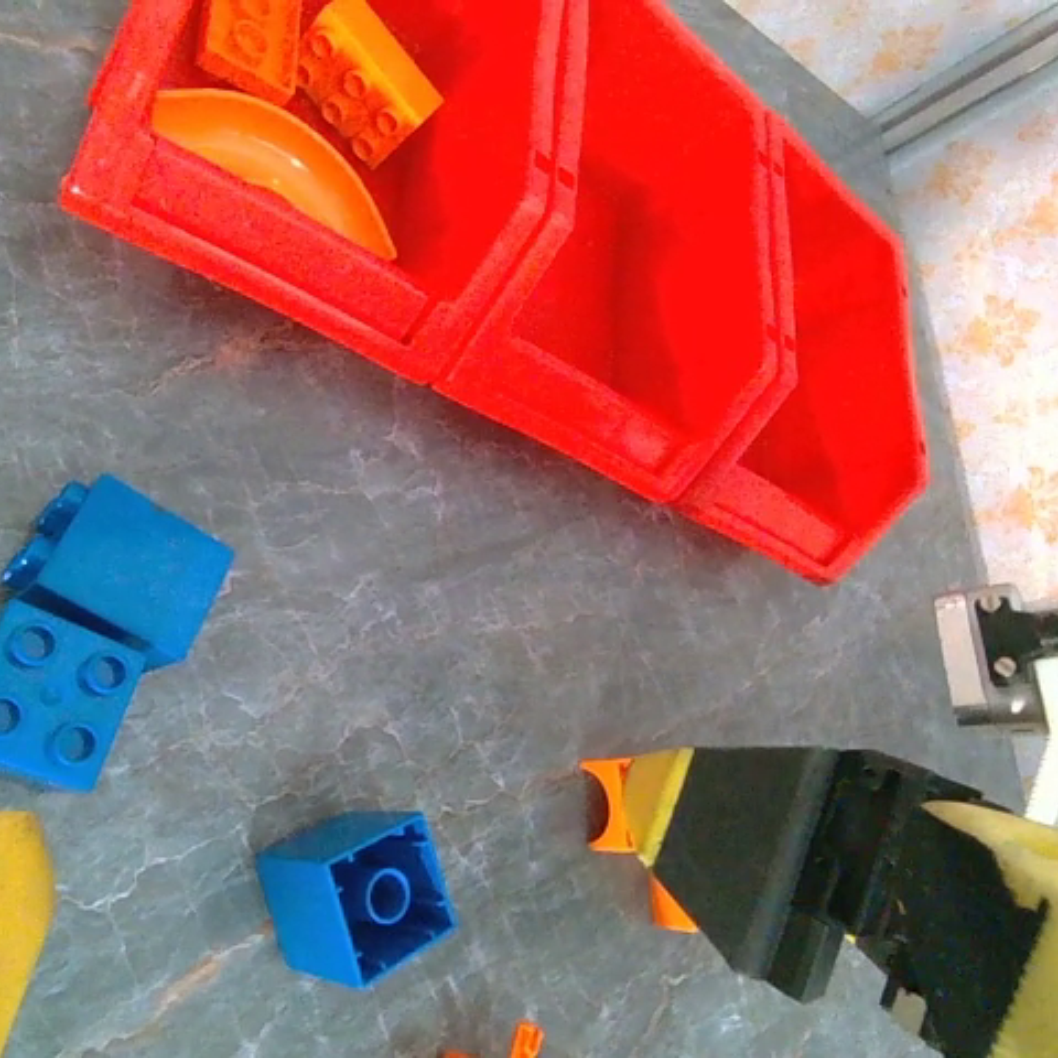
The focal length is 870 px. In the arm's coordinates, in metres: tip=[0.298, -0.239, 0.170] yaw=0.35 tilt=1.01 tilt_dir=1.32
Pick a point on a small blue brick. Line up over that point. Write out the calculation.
Small blue brick: pixel (358, 893)
Where the gripper would land: (43, 835)
Gap right in the image ≈ 0.066 m
Gap up in the image ≈ -0.015 m
Image right, in the arm's axes = (cos(yaw), sin(yaw)) = (cos(0.35), sin(0.35)) = (0.939, 0.343)
Image up, in the arm's axes = (-sin(yaw), cos(yaw)) = (-0.343, 0.939)
Move = gap right × image right + gap up × image up = 0.066 × (0.939, 0.343) + (-0.015) × (-0.343, 0.939) = (0.067, 0.009) m
Goal = tip + move = (0.298, -0.239) + (0.067, 0.009) = (0.365, -0.230) m
Length of the move = √(0.067² + 0.009²) = 0.068 m
Lined up to begin with (within 0.02 m)? 0.068 ≥ 0.02, so no
